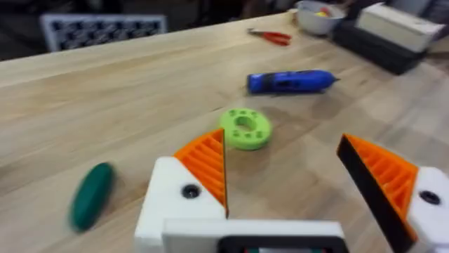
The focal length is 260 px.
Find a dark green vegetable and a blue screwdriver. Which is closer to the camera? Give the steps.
Dark green vegetable: pixel (92, 195), depth ≈ 29.6 cm
Blue screwdriver: pixel (289, 80), depth ≈ 52.7 cm
Compare the depths: 29.6 < 52.7
Closer to the camera: dark green vegetable
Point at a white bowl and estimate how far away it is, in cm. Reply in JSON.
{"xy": [319, 17], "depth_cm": 76.5}
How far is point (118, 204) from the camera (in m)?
0.32
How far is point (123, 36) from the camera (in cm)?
149.8
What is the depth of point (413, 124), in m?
0.54
